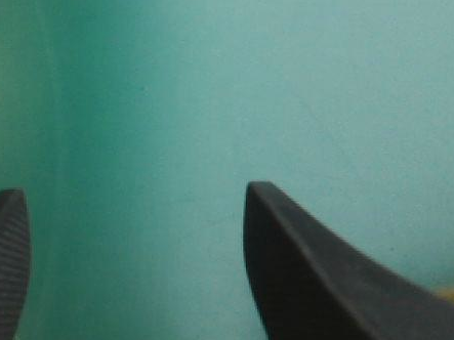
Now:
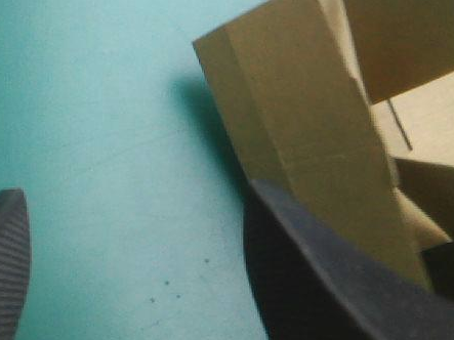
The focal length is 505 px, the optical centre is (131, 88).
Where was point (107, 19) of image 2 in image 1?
[237, 91]
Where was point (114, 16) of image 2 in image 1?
[243, 89]
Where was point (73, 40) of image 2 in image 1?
[206, 107]
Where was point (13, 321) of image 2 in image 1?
on the gripper
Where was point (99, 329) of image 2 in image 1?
out of view
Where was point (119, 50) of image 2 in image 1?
[246, 119]
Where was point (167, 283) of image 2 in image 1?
hidden
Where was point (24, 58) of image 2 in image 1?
[164, 120]
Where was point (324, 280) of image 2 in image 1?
on the gripper
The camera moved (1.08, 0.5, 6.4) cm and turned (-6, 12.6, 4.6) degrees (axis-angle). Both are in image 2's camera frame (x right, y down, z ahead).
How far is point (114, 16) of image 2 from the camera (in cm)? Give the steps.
Same point in image 1: (243, 89)
Lens distortion: small
With the camera's turn undone = (243, 89) rotated by (6, -12.6, -4.6) degrees = (128, 32)
Parallax in y = 32 - 16 = 16 px
Pixels from centre = 32 - 88 = -56 px
Depth = (focal length · move down - pixels from centre · move ahead) / parallax = (505 · 0.5 - (-56) · 6.4) / 16 = (252.5 - (-358.4)) / 16 = 610.9 / 16 = 38.2 cm
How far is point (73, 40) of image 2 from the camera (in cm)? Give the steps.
Same point in image 1: (206, 107)
Lens distortion: small
With the camera's turn undone = (206, 107) rotated by (6, -12.6, -4.6) degrees = (94, 52)
Parallax in x = 94 - 73 = 21 px
Pixels from centre = 94 - 131 = -37 px
Depth = (focal length · move right - pixels from centre · move ahead) / parallax = (505 · 1.08 - (-37) · 6.4) / 21 = (545.4 - (-236.8)) / 21 = 782.2 / 21 = 37.2 cm
